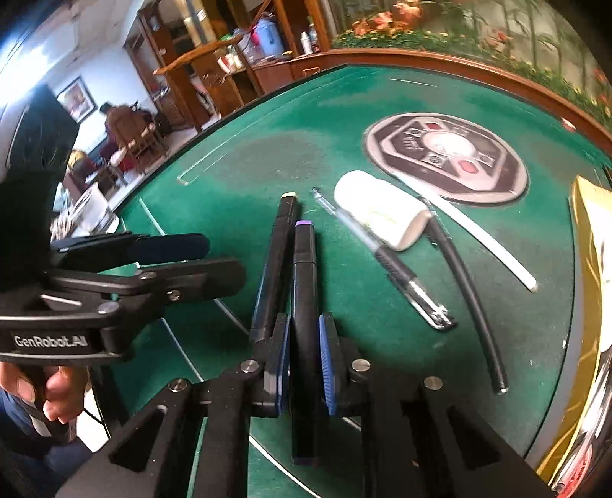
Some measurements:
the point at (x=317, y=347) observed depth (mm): 111
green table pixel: (x=236, y=184)
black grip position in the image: (x=382, y=256)
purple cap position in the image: (x=305, y=244)
